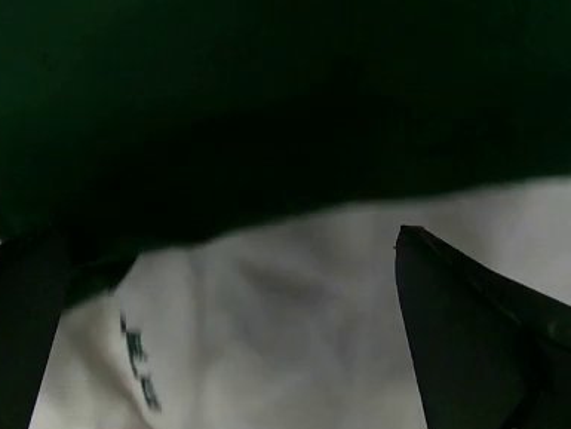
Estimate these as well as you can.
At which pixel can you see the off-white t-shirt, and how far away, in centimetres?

[278, 374], 20.4 cm

